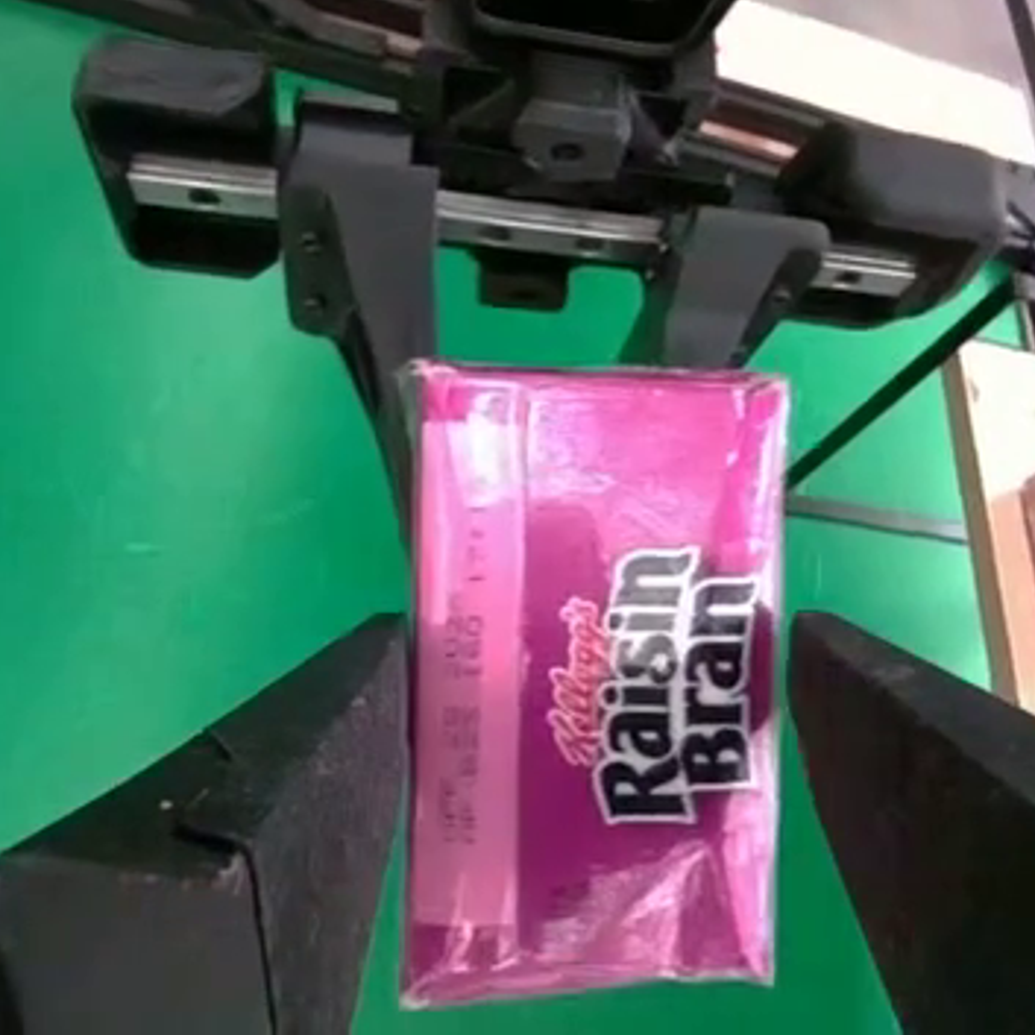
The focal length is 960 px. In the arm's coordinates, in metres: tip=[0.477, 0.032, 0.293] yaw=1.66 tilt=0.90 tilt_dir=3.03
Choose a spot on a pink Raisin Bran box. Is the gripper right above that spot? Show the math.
Pink Raisin Bran box: at (593, 473)
Spot straight below the gripper: (626, 664)
Error right in the picture ≈ -0.006 m
Error up in the picture ≈ 0.019 m
Picture right, in the arm's axes = (cos(yaw), sin(yaw)) = (cos(1.66), sin(1.66)) = (-0.089, 0.996)
Picture up, in the arm's axes = (-sin(yaw), cos(yaw)) = (-0.996, -0.089)
Move = error right × picture right + error up × picture up = -0.006 × (-0.089, 0.996) + 0.019 × (-0.996, -0.089) = (-0.018, -0.008) m
Goal = tip + move = (0.477, 0.032) + (-0.018, -0.008) = (0.459, 0.024) m
Distance to move = √((-0.018)² + (-0.008)²) = 0.01970 m
Lined up (within 0.02 m)? 0.01970 < 0.02, so yes
